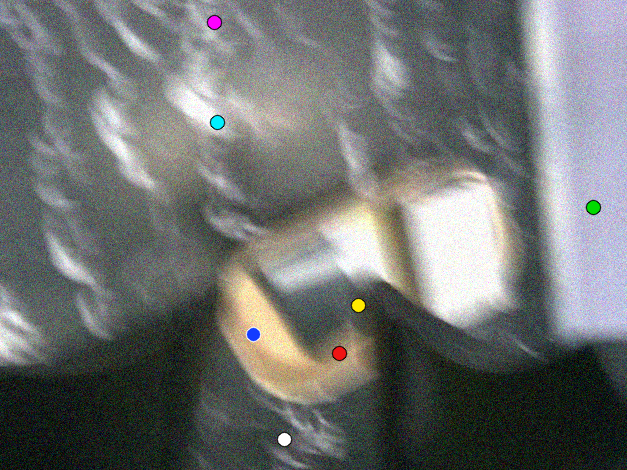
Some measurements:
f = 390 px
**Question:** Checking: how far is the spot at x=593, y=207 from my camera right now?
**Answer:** 316 mm

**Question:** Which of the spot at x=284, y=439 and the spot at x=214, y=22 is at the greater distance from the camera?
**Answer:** the spot at x=284, y=439

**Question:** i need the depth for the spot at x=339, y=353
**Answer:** 274 mm

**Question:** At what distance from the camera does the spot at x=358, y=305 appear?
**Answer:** 277 mm

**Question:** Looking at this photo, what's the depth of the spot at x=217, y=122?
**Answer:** 242 mm

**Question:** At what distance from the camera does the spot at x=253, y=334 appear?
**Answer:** 260 mm

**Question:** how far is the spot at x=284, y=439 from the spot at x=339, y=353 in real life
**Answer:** 92 mm

